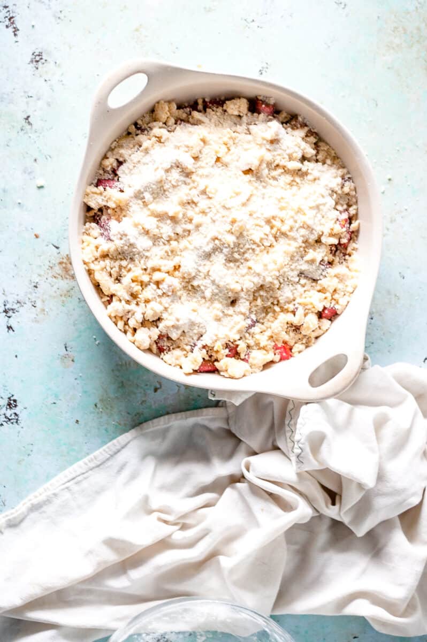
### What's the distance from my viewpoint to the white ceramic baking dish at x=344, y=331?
77.2 centimeters

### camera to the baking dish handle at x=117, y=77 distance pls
73.1 centimeters

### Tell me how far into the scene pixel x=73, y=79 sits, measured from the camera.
82.8 centimeters

